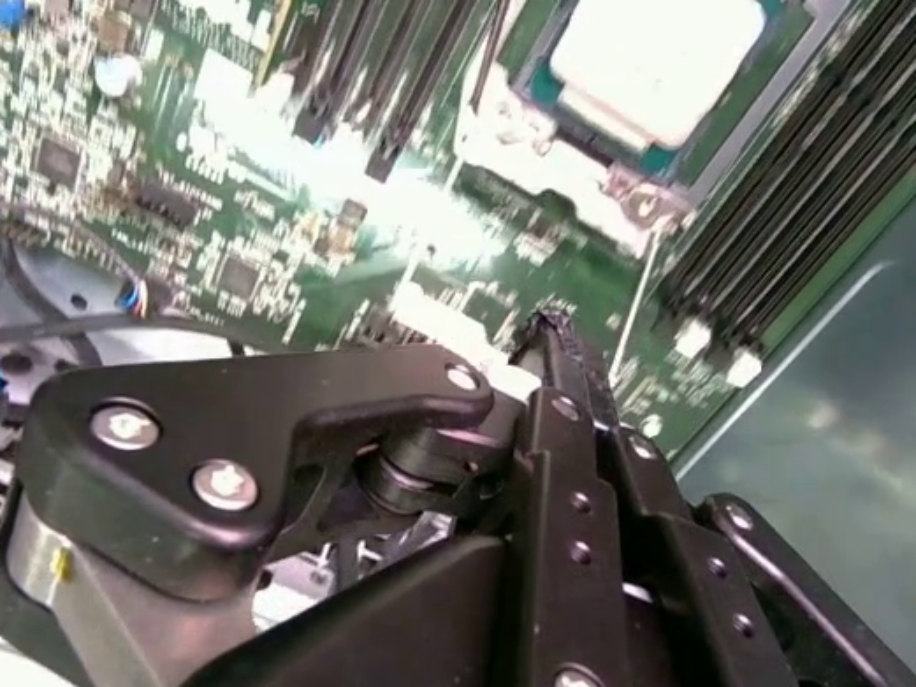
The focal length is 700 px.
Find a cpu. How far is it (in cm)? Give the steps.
Pixel: (660, 62)
Edge pixels: (552, 74), (734, 74)
Size in pixels = 734 - 552 = 182 px
Real size ≈ 4.7 cm
Depth = focal length × real size / size in pixels = 700 × 4.7 / 182 = 18.1 cm
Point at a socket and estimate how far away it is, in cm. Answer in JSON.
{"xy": [623, 187], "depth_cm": 19.9}
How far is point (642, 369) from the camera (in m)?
0.239
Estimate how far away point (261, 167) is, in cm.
20.4
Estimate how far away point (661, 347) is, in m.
0.234
